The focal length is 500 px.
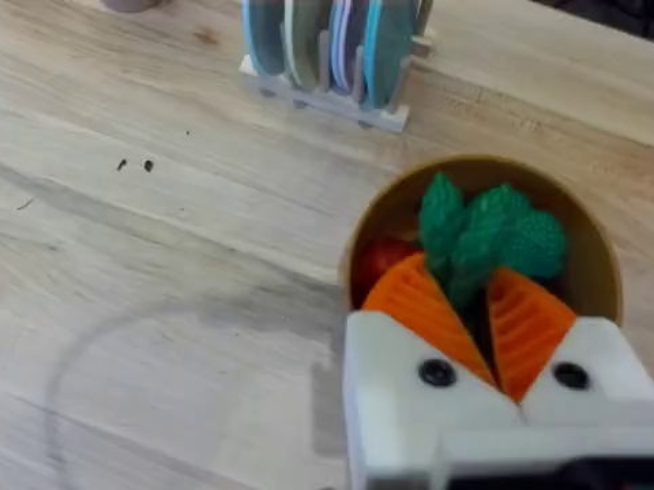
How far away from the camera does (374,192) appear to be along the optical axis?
35.9cm

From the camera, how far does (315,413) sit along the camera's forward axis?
32.1cm

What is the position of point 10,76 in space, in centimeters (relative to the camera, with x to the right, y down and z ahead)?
(-23.6, -12.5, 37.4)

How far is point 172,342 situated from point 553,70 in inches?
13.75

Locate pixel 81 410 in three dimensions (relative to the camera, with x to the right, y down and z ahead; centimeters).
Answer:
(-15.7, 10.6, 31.8)

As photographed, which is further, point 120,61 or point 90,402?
point 120,61

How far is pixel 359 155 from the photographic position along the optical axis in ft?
1.199

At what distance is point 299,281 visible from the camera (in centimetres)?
34.2

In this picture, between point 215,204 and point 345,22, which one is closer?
point 345,22

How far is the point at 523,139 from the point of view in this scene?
37.2 cm

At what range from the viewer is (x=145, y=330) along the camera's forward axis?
1.086 ft

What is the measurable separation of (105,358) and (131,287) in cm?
4.9

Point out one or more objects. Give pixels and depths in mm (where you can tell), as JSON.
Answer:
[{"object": "plate rack", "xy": [323, 100], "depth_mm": 364}, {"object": "vegetable", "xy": [492, 233]}, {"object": "red toy", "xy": [376, 259], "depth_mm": 285}, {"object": "bucket", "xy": [596, 266], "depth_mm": 259}]

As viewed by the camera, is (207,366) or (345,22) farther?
(207,366)

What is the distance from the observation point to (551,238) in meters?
0.243

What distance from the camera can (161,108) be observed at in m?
0.371

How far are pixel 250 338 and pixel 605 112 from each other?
0.315 meters
